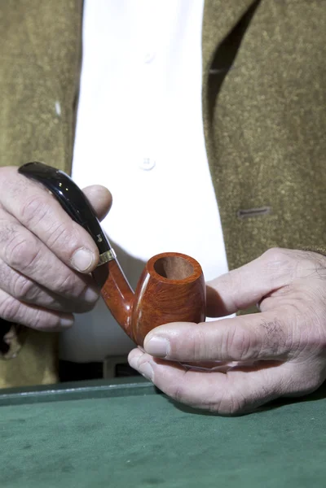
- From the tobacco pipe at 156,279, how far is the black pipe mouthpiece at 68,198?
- 0.07 m
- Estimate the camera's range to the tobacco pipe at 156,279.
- 0.39 m
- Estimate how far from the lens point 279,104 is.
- 0.54 m
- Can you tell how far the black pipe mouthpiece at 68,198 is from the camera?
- 0.43 m
